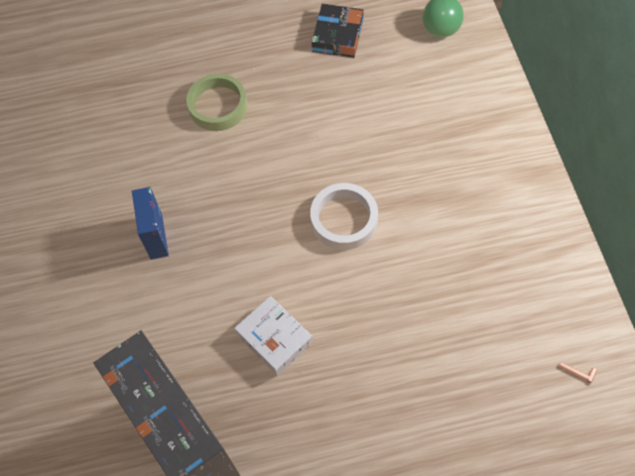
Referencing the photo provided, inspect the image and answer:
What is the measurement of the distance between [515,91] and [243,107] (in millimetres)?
430

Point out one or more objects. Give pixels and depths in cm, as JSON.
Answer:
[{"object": "ball", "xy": [443, 17], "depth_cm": 129.2}]

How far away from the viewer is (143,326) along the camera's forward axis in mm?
1136

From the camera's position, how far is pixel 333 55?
4.378 feet

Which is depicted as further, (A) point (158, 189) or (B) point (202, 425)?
(A) point (158, 189)

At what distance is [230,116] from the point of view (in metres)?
1.260

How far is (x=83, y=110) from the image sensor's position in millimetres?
1302

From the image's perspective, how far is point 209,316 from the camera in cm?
114.0

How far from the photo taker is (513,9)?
186.1cm

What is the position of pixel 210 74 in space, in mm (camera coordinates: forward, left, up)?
(1296, 169, 259)

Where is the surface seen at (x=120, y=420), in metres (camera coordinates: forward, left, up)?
(1.079, 0.260, -0.242)

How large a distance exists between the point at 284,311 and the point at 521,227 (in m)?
0.369

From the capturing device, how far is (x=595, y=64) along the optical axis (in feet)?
4.975

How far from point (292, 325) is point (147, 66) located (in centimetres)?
52.3

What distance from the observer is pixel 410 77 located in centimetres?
131.2

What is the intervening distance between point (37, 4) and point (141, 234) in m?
0.550

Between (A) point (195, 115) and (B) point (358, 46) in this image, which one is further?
(B) point (358, 46)

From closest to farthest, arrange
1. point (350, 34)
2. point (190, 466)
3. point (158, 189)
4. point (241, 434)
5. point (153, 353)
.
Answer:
point (190, 466)
point (153, 353)
point (241, 434)
point (158, 189)
point (350, 34)
